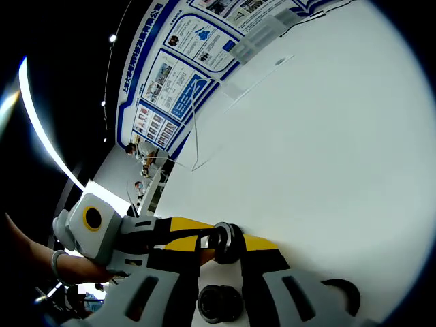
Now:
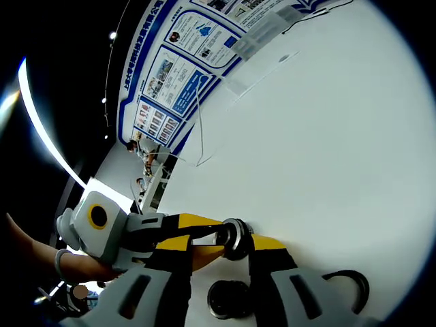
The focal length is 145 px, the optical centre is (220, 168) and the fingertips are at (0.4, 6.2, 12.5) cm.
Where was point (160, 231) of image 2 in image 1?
[153, 233]
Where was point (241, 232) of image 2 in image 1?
[231, 235]
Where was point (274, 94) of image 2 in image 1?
[269, 98]
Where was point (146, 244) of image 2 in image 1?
[139, 247]
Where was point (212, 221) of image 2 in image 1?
[204, 225]
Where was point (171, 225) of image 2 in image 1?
[163, 228]
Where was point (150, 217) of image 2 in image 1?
[143, 220]
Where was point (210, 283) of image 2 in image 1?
[201, 287]
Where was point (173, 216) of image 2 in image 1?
[165, 220]
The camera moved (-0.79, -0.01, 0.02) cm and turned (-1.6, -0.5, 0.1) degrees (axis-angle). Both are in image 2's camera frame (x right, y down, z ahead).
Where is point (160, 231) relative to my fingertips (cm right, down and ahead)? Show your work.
Same point in image 1: (153, 233)
Lens distortion: too large to triangulate
Estimated depth: about 14.0 cm
Right of the camera: about -6.7 cm
Down from the camera: about 6.9 cm
From the fingertips = (right, down, depth) - fingertips = (-6.7, 6.9, 14.0) - (0.4, 6.2, 12.5) = (-7.1, 0.7, 1.5) cm
If I closed now, would that point be between the fingertips? no
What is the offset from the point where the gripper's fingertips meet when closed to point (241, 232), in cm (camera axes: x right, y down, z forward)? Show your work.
Same point in image 1: (231, 235)
Lens distortion: small
With the camera's turn undone = (231, 235) rotated by (1.6, 0.5, -0.1) degrees = (232, 230)
Shift in x = 232 - 241 = -9 px, too small to triangulate
Estimated depth: about 11.5 cm
Right of the camera: about 1.8 cm
Down from the camera: about 5.4 cm
From the fingertips = (right, down, depth) - fingertips = (1.8, 5.4, 11.5) - (0.4, 6.2, 12.5) = (1.4, -0.8, -1.0) cm
If I closed now, would that point be between the fingertips? yes
